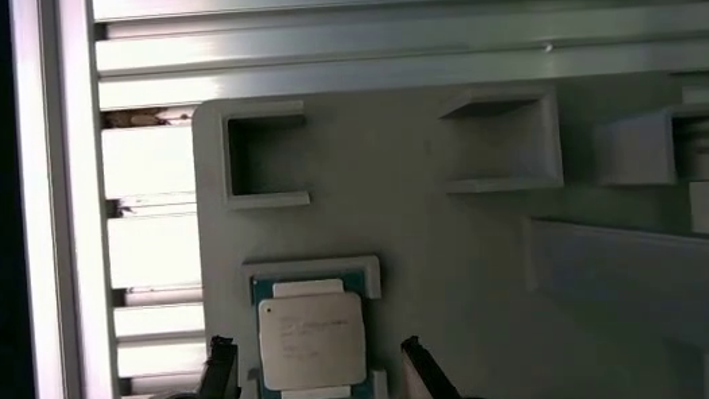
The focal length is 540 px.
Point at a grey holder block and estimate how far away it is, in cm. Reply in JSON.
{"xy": [504, 131], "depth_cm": 23.0}
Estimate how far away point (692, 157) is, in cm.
21.2
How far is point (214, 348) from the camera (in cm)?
14.5
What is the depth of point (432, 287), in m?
0.23
